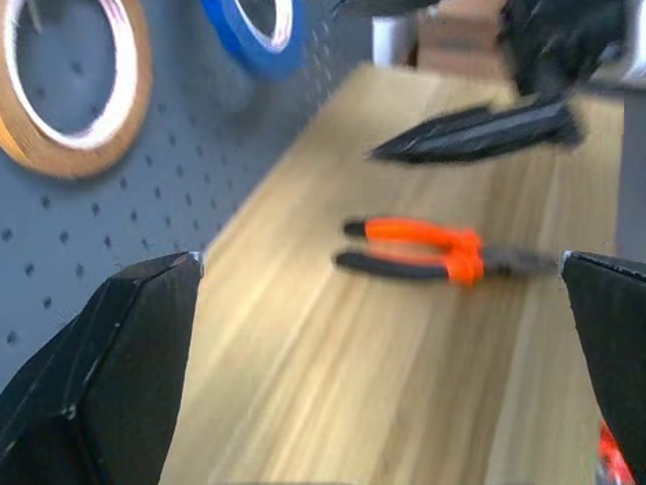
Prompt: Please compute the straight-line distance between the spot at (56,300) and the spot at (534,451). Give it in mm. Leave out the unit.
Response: 265

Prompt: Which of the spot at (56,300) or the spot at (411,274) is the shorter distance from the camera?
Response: spot at (56,300)

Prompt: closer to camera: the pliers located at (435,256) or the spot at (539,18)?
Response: spot at (539,18)

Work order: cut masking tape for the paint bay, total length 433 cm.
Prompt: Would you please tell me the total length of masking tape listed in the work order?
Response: 433 cm

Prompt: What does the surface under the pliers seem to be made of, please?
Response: Light-coloured wood

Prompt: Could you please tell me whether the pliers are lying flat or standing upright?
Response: The pliers are lying flat on the work surface.

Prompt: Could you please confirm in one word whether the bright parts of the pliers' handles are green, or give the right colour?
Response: Orange

